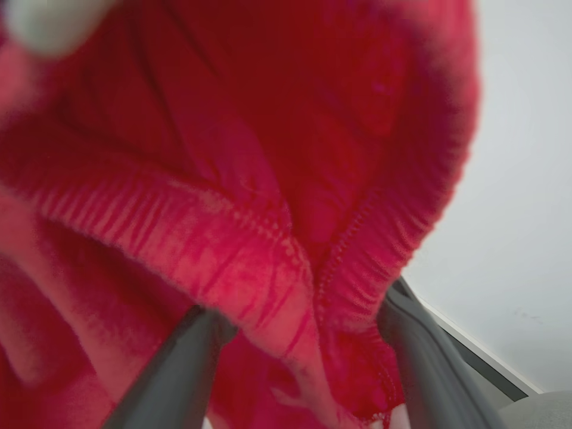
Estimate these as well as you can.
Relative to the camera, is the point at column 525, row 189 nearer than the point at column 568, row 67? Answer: No.
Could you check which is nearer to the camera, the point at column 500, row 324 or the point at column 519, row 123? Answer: The point at column 519, row 123.
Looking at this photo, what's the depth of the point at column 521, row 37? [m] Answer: 0.438 m.
